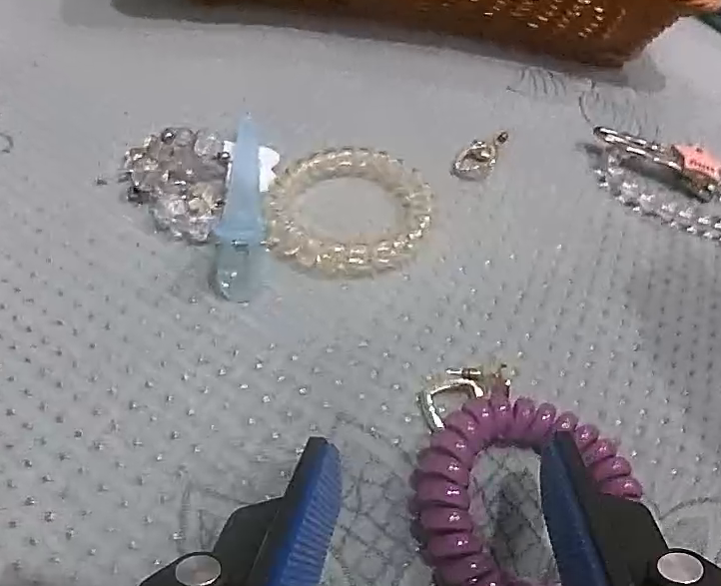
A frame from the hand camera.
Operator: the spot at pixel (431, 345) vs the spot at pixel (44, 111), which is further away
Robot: the spot at pixel (44, 111)
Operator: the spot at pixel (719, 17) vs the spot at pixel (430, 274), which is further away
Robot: the spot at pixel (719, 17)
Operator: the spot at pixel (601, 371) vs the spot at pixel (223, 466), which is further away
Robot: the spot at pixel (601, 371)
